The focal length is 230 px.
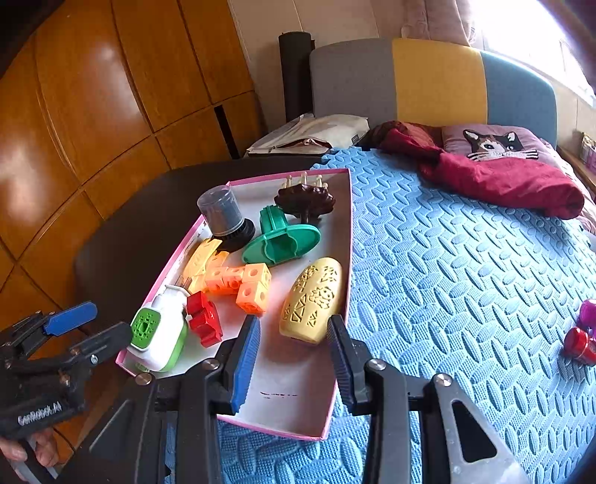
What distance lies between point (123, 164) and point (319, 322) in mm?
966

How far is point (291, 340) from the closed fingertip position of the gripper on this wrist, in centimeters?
5.0

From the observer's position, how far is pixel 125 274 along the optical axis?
1.103ft

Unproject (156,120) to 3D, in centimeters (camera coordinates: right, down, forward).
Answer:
(-59.3, -60.9, 72.5)

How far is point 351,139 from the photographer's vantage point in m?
0.586

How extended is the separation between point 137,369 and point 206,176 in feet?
1.727

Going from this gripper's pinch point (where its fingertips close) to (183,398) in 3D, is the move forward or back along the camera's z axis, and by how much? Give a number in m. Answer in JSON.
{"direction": "back", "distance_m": 0.072}

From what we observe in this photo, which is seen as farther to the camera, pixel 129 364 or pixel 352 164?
pixel 352 164

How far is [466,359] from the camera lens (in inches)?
4.91

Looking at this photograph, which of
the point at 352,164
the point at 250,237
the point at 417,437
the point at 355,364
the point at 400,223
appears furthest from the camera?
the point at 352,164

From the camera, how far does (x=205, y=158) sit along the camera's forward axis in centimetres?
102.9

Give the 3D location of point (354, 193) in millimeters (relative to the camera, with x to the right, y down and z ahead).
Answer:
(84, -92, 299)

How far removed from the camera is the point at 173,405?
2.42 inches

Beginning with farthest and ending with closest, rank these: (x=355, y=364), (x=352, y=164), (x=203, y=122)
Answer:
(x=203, y=122) → (x=352, y=164) → (x=355, y=364)

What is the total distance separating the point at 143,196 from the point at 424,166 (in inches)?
31.51

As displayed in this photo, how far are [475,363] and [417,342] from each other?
2.20 inches

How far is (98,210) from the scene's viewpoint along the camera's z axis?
2.048ft

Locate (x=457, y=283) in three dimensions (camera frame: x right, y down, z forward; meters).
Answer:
(0.152, 0.021, 0.170)

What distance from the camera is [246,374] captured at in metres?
0.083

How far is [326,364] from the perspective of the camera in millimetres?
152

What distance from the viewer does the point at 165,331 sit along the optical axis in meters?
0.154

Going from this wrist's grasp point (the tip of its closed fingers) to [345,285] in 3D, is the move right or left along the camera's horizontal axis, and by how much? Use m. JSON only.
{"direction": "right", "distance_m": 0.039}

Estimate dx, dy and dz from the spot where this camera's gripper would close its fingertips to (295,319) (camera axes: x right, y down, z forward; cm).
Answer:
(0.1, 0.5, 2.6)

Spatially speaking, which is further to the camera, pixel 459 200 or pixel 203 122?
pixel 203 122

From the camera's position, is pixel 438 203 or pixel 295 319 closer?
pixel 295 319

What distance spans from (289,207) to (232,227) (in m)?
0.069

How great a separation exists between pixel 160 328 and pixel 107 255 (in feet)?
1.444
